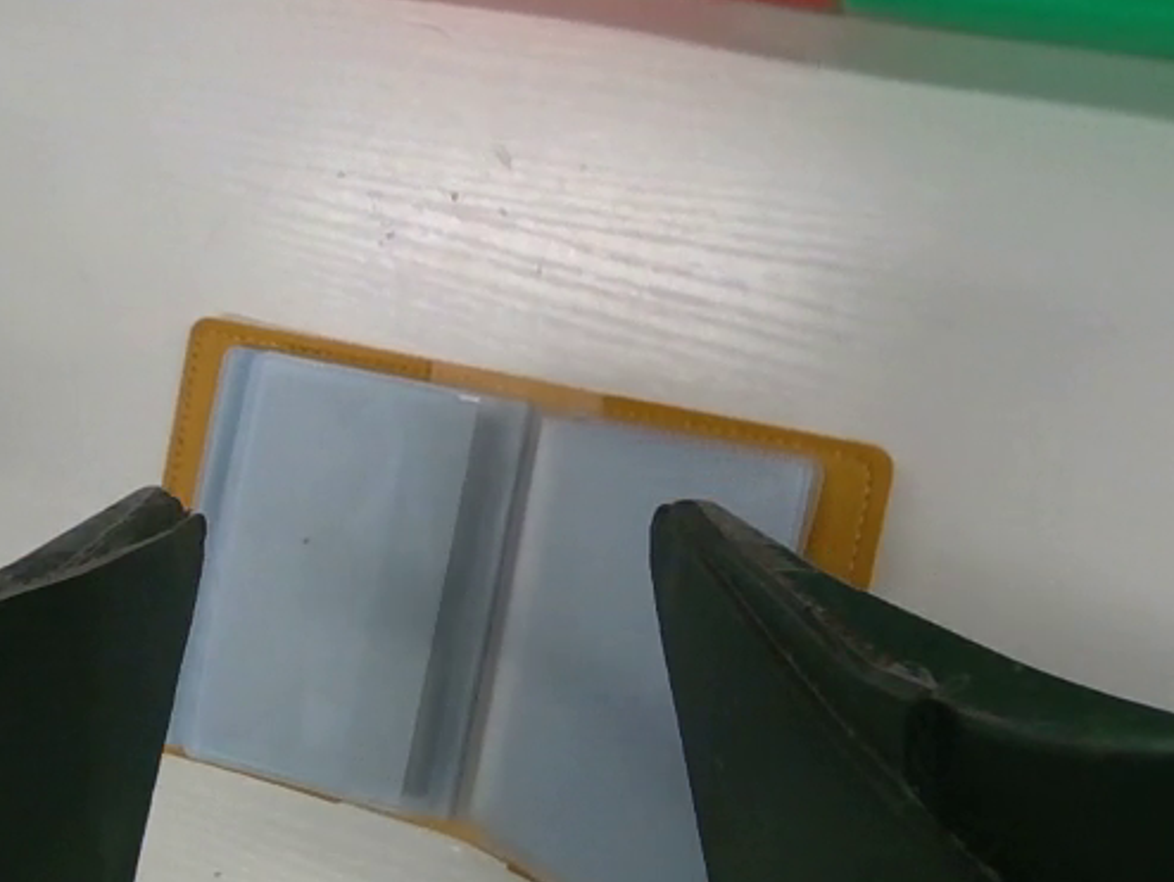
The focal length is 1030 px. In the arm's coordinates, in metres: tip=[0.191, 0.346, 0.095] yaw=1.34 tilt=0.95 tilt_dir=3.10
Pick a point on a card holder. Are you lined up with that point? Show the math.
Card holder: at (421, 673)
Spot straight below the gripper: (517, 499)
Gap right in the image ≈ -0.022 m
Gap up in the image ≈ -0.039 m
Image right, in the arm's axes = (cos(yaw), sin(yaw)) = (cos(1.34), sin(1.34)) = (0.229, 0.973)
Image up, in the arm's axes = (-sin(yaw), cos(yaw)) = (-0.973, 0.229)
Move = gap right × image right + gap up × image up = -0.022 × (0.229, 0.973) + (-0.039) × (-0.973, 0.229) = (0.033, -0.030) m
Goal = tip + move = (0.191, 0.346) + (0.033, -0.030) = (0.224, 0.316) m
Length of the move = √(0.033² + (-0.030)²) = 0.045 m
Lined up (within 0.02 m)? 0.045 ≥ 0.02, so no
